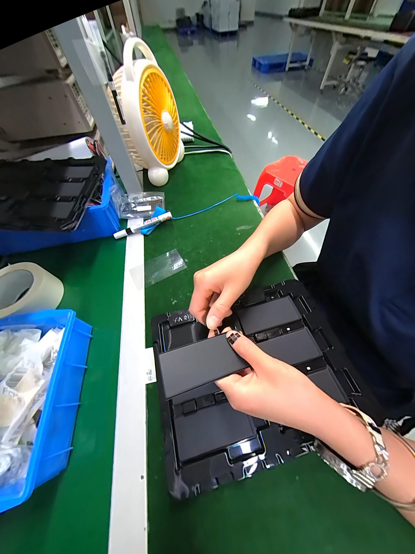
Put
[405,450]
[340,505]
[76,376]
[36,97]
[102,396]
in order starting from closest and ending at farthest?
[405,450] < [340,505] < [76,376] < [36,97] < [102,396]

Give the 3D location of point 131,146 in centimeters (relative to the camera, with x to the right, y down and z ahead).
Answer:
(-18.4, -31.6, 43.1)

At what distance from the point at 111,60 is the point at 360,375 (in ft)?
2.730

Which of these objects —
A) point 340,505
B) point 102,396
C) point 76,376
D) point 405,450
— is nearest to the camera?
point 405,450

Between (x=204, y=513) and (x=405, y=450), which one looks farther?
(x=204, y=513)

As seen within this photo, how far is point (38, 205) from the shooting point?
1.120 ft

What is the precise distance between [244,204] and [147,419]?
48.3 centimetres

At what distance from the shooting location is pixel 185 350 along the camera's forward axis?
0.201 meters

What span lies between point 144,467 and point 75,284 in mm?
440

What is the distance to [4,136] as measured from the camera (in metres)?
0.424

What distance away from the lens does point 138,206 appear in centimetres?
46.2

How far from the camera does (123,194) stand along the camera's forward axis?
1.574 ft

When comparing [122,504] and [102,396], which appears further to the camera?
[102,396]

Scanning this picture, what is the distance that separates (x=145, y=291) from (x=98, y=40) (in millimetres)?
423

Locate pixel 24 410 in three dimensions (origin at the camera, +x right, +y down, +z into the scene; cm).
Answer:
(-21.1, 15.3, 20.5)

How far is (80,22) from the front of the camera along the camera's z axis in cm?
27.1

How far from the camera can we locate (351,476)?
16.0 cm

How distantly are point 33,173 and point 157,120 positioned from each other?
313mm

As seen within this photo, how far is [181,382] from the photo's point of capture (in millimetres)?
182

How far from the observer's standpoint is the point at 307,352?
270mm

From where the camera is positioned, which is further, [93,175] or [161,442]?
[93,175]

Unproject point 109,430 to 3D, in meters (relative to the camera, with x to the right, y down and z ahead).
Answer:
(-0.253, 0.393, 0.457)

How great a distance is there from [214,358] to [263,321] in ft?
0.431
